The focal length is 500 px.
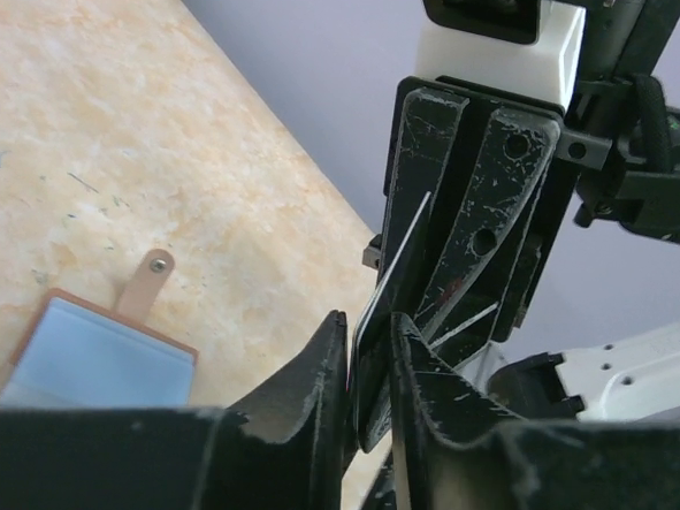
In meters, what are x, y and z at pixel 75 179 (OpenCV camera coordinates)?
(-0.201, -0.058, 0.390)

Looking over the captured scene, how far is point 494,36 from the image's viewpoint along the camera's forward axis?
16.0 centimetres

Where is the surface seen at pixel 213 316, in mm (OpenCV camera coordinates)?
(-100, 49, 403)

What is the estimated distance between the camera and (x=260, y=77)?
79.9cm

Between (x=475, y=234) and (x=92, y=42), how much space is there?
507 mm

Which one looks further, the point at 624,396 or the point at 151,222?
the point at 151,222

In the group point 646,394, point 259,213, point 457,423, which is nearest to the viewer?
point 457,423

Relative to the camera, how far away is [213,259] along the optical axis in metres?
0.44

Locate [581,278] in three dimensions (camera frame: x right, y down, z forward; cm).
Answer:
(34.4, 3.3, 68.7)

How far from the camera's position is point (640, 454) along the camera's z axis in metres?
0.03

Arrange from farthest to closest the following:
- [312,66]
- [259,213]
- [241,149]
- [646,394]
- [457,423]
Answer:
1. [312,66]
2. [241,149]
3. [259,213]
4. [646,394]
5. [457,423]

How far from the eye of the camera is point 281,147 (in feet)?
2.22

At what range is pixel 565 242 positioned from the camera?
68.4 centimetres

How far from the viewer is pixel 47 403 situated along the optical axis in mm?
266

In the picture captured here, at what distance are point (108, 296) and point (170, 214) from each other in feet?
0.37

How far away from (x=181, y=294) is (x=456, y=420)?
35.2 centimetres

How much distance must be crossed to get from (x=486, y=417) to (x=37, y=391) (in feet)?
0.88

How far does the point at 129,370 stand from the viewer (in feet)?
1.01

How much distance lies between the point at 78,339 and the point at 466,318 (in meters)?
0.23

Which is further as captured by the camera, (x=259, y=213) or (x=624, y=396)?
(x=259, y=213)

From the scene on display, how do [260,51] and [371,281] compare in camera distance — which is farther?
[260,51]

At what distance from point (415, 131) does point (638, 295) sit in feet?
2.08

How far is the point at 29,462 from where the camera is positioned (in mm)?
32
